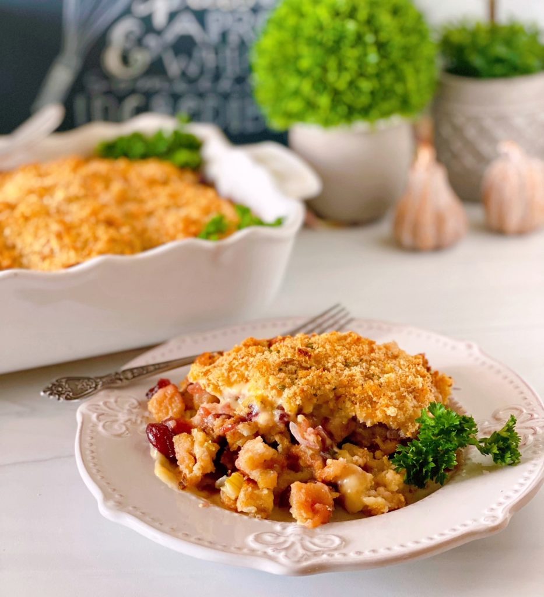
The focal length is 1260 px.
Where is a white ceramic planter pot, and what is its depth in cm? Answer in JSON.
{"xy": [355, 167], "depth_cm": 95.8}
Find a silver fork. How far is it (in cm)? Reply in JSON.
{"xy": [144, 371], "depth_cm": 68.4}
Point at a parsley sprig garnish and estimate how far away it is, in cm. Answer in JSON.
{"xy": [447, 445], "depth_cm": 58.6}
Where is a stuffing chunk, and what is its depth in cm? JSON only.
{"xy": [195, 456], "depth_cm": 60.6}
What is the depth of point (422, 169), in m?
0.924
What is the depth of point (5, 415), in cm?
70.7
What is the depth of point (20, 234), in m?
0.757
